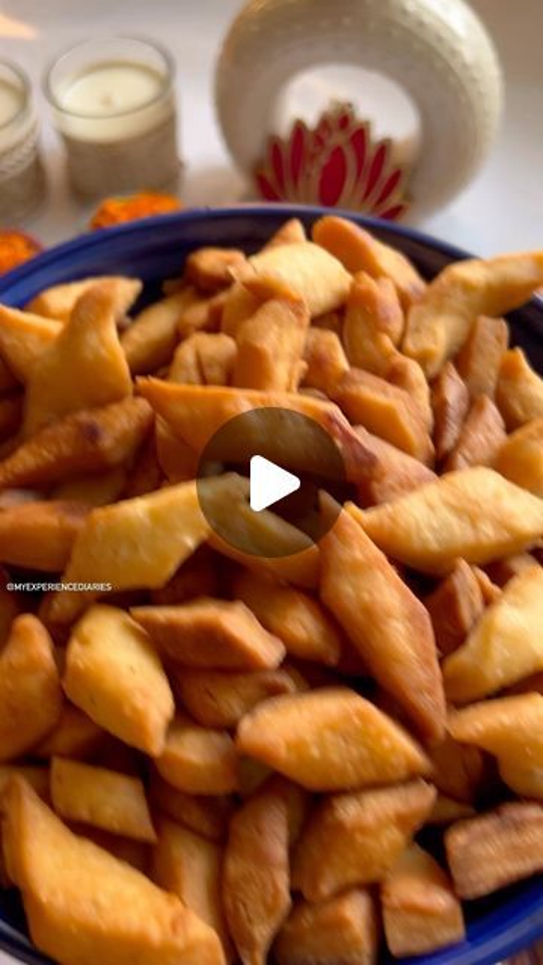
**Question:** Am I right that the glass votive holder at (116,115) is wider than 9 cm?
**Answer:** No.

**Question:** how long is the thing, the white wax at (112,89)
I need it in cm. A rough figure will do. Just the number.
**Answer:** 4

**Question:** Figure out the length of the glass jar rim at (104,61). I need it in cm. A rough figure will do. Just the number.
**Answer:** 6

